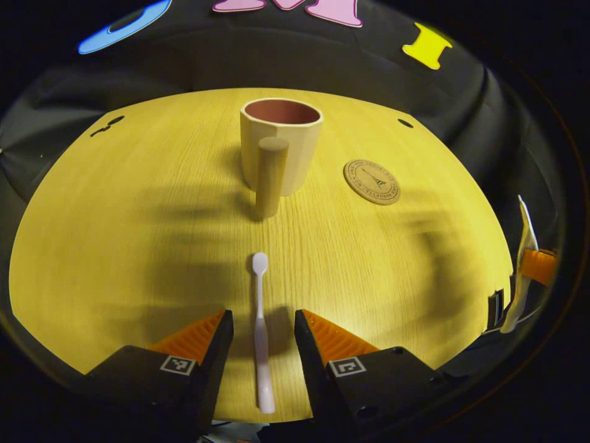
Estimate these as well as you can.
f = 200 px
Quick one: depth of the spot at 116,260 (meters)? ~0.140 meters
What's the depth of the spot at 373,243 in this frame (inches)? ~8.3 inches
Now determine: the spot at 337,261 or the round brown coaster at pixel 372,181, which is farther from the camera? the round brown coaster at pixel 372,181
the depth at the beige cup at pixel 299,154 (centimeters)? ~17.1 centimeters
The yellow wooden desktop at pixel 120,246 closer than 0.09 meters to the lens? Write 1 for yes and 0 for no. 0
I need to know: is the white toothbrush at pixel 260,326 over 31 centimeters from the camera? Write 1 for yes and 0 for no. 0
